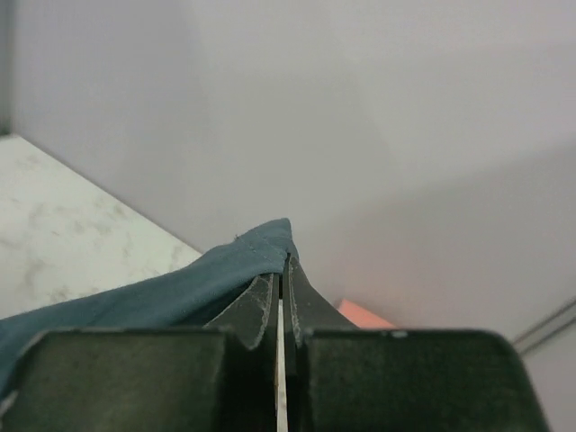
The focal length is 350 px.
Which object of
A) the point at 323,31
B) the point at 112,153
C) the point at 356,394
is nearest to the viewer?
the point at 356,394

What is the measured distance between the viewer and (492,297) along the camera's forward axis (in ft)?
2.125

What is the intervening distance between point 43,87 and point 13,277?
41.8 centimetres

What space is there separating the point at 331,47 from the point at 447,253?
0.409 metres

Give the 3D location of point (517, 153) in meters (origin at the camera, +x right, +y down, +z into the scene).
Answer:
(0.353, -0.097, 0.531)

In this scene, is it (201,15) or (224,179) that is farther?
(224,179)

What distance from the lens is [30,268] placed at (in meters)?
0.583

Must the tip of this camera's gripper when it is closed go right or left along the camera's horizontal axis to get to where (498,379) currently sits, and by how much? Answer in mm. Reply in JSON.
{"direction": "right", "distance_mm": 21}

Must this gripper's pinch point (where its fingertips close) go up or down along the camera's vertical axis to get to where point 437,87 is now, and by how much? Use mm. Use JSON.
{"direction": "up", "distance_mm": 215}

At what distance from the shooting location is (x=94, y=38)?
652mm

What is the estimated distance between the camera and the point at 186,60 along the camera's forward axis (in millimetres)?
618

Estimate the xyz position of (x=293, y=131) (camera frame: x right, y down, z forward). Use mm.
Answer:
(13, -150, 620)

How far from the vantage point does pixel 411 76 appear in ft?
1.732

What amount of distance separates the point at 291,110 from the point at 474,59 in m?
0.285

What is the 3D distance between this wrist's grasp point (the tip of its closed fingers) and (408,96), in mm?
483

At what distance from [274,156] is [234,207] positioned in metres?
0.149

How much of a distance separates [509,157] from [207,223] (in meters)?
0.577

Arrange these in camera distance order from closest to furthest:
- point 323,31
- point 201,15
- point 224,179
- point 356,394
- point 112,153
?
point 356,394
point 323,31
point 201,15
point 224,179
point 112,153

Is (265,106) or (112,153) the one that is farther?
(112,153)

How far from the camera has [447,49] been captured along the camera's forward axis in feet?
1.637

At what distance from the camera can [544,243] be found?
578mm

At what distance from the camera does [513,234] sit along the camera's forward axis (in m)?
0.587

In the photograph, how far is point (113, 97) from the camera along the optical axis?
697mm

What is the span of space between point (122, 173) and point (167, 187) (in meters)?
0.115

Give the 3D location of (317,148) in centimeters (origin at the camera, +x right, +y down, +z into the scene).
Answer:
(5.5, -12.0, 62.2)

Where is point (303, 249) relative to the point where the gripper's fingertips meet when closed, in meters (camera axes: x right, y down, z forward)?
(0.038, 0.047, 0.577)

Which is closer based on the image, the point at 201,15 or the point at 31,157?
the point at 201,15
